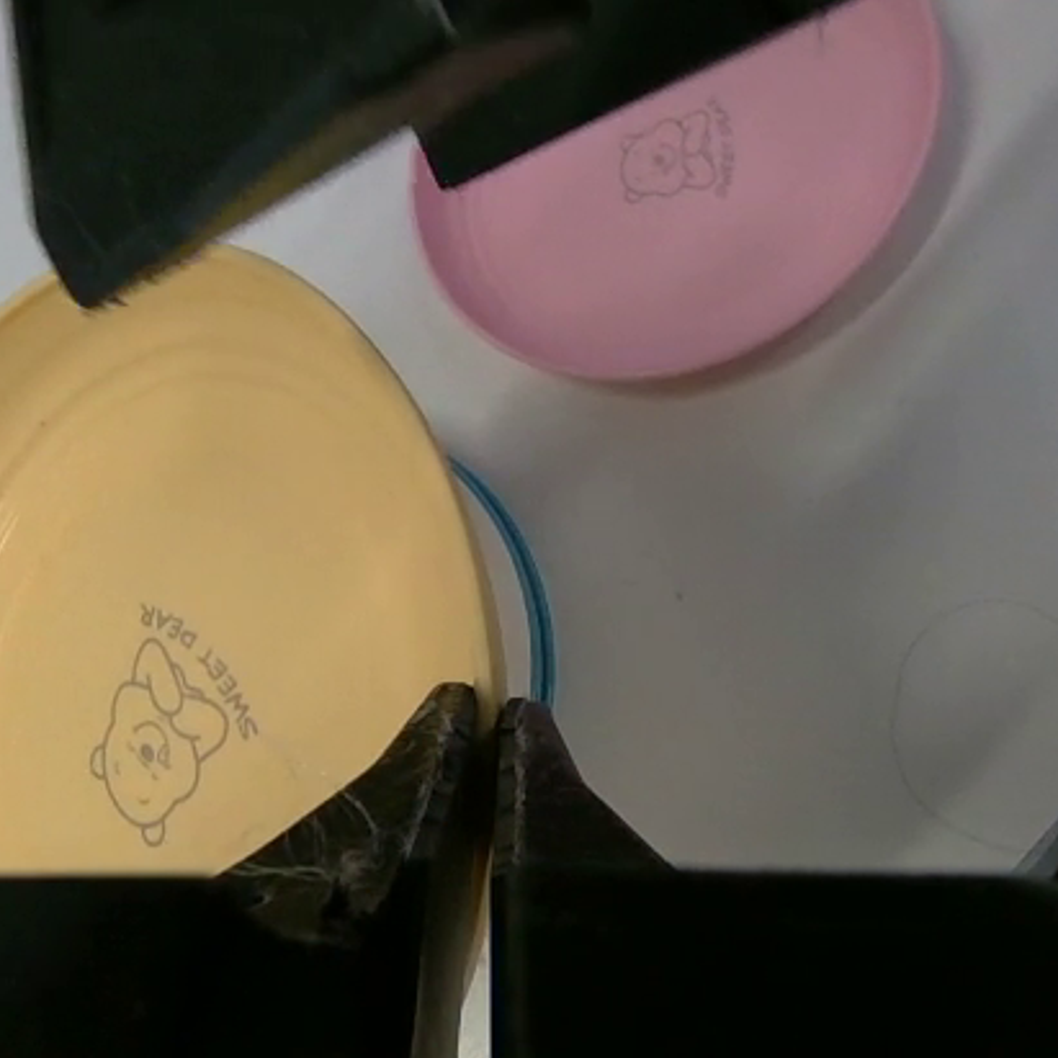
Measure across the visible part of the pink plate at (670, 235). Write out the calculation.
Actual size ≈ 18.0 cm
Edges: (451, 300), (935, 126)
Size in pixels = √((935 − 451)² + (300 − 126)²) = 514 px
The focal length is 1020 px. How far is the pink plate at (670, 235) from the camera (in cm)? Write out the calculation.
Depth = focal length × actual size ÷ size in pixels = 1020 × 18.0 ÷ 514 = 35.7 cm
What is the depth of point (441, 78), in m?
0.074
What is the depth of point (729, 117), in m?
0.380
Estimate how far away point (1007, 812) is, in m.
0.305
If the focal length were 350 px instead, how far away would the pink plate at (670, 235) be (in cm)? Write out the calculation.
Depth = focal length × actual size ÷ size in pixels = 350 × 18.0 ÷ 514 = 12.3 cm
